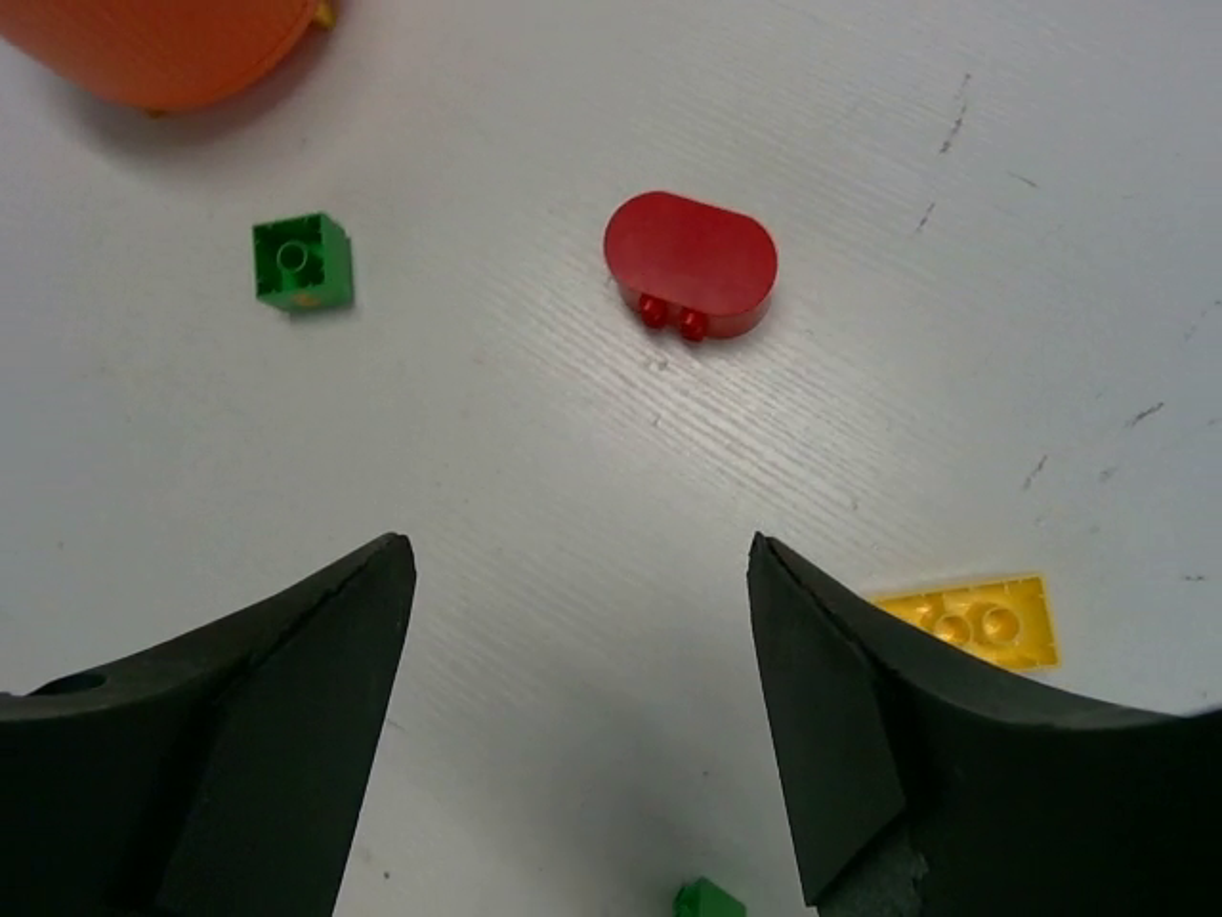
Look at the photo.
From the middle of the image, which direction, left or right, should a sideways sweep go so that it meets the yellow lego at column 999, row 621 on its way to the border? Right.
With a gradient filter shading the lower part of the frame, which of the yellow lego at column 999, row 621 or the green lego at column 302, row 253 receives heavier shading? The yellow lego.
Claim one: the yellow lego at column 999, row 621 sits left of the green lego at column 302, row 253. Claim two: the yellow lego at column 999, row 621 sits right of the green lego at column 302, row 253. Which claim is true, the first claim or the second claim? The second claim.
